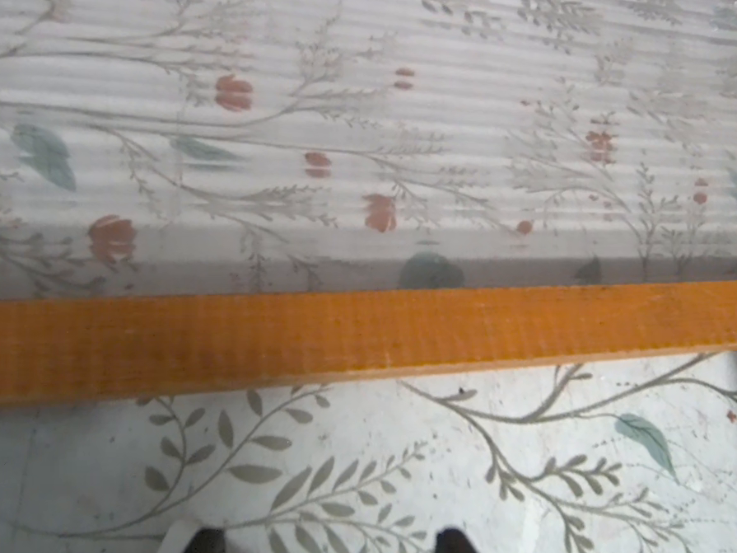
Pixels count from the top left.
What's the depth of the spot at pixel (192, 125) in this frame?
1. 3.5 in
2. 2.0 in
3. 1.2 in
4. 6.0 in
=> 4
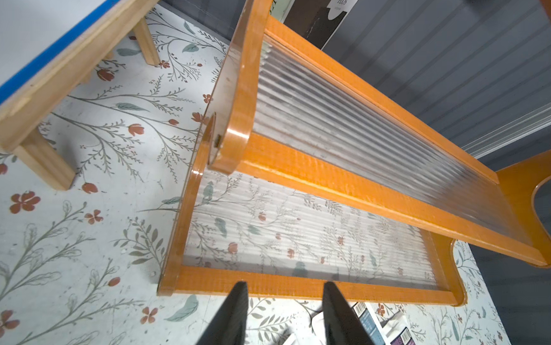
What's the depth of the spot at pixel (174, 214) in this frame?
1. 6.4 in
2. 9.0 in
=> 2
